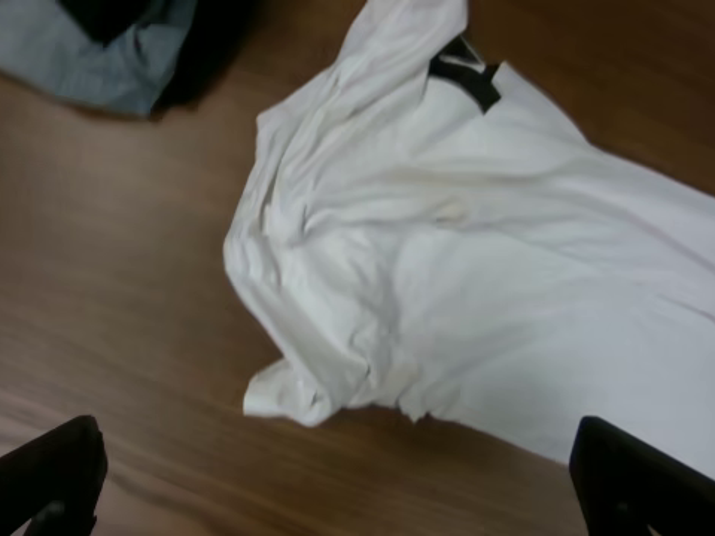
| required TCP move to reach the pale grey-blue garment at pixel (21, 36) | left 233 millimeters, up 71 millimeters and forward 315 millimeters |
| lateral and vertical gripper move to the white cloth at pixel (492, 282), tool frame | right 137 millimeters and down 133 millimeters |
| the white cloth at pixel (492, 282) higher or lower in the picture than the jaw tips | higher |
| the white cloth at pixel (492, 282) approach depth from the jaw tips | 322 millimeters |
